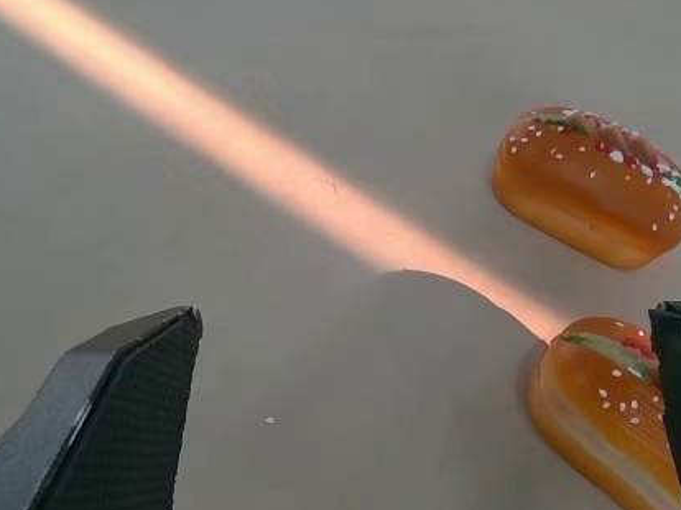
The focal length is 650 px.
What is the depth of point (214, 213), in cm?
22.1
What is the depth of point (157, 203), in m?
0.217
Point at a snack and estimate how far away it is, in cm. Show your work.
Pixel: (576, 175)
Endpoints: (565, 243), (625, 129)
Span in pixels = sqrt((625 - 565)**2 + (243 - 129)**2) = 129 px
Actual span ~ 4.8 cm
Depth = focal length * actual span / span in pixels = 650 * 4.8 / 129 = 24.2 cm
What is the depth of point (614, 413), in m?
0.177
